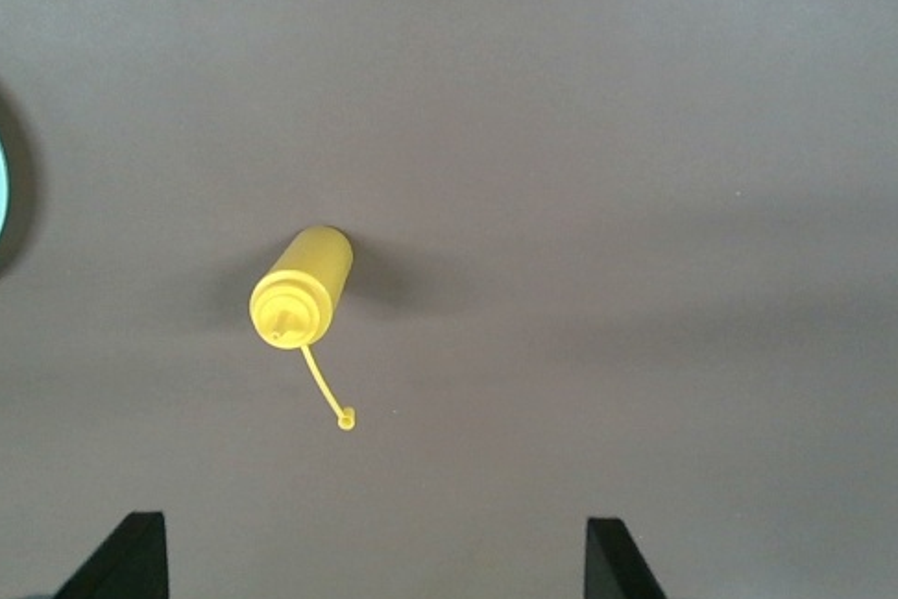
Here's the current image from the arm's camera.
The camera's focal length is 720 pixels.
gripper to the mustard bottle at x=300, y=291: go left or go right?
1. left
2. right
1

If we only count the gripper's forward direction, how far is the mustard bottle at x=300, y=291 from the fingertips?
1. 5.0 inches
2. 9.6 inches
2

